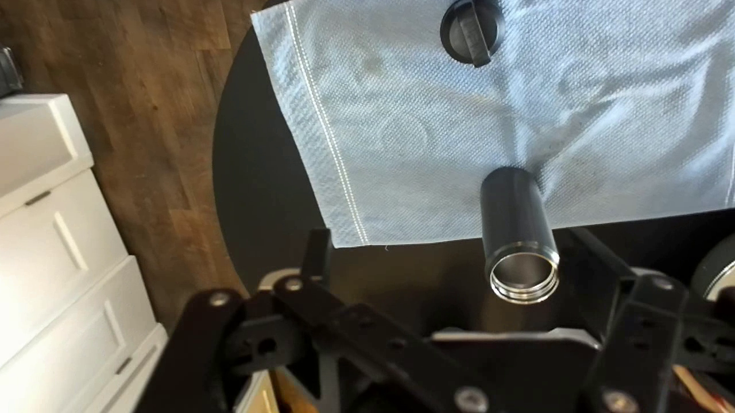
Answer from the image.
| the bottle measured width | 81 mm. |
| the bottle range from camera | 537 mm. |
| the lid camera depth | 471 mm. |
